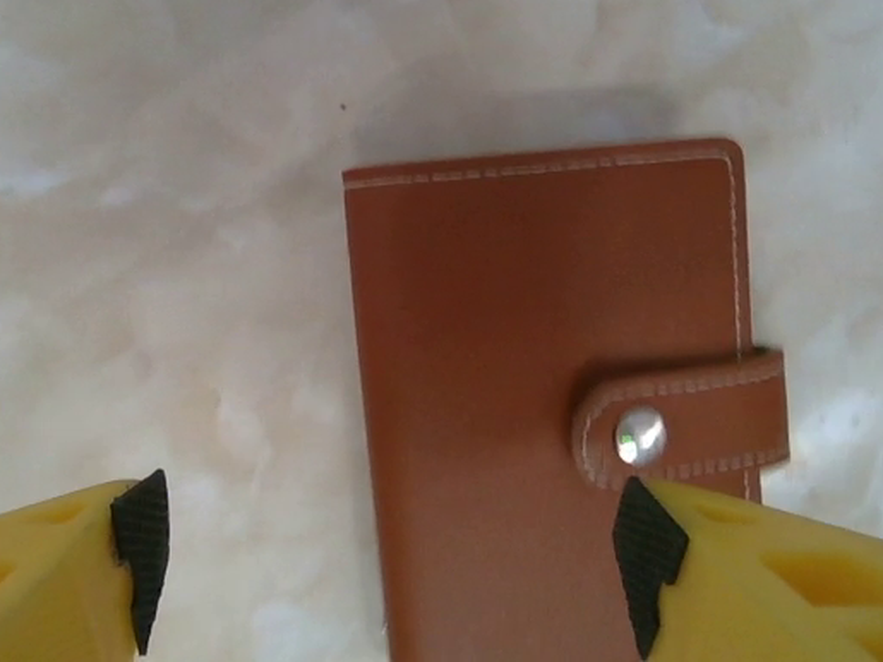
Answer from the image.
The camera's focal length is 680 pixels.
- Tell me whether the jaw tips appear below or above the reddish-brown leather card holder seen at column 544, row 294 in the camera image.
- Below.
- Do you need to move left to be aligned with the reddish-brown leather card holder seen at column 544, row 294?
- No.
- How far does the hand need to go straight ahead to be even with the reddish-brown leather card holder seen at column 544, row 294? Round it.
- 4cm.
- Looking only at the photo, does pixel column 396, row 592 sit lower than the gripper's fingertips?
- Yes.
